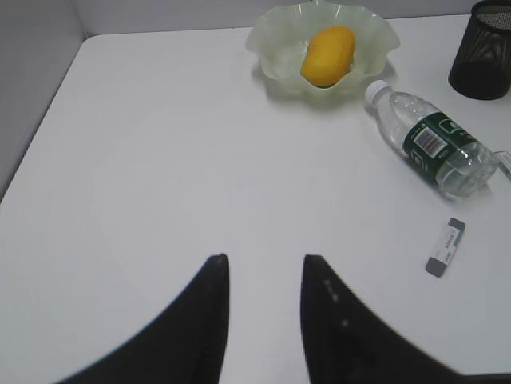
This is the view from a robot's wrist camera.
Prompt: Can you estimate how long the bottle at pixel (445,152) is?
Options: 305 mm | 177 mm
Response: 177 mm

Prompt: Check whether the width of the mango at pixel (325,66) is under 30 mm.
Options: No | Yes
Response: No

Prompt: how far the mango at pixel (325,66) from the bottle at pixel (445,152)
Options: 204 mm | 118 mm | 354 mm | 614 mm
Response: 204 mm

